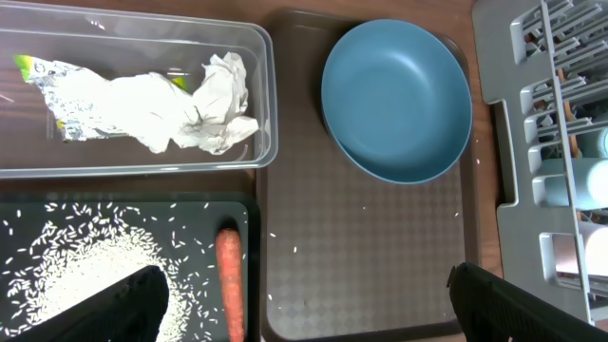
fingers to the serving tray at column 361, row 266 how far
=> Approximately 31cm
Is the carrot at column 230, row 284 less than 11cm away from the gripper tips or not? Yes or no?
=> No
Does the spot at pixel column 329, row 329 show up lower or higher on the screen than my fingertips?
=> Lower
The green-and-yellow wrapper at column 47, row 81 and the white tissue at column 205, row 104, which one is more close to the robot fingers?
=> The white tissue
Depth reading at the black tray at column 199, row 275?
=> Approximately 33cm
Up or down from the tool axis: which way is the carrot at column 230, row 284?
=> Down
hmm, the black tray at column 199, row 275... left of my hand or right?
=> Left
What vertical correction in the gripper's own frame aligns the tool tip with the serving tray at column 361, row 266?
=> Down by 20cm
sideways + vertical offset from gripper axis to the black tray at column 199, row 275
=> Left by 12cm and down by 18cm
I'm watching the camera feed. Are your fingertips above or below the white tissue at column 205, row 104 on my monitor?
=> Below
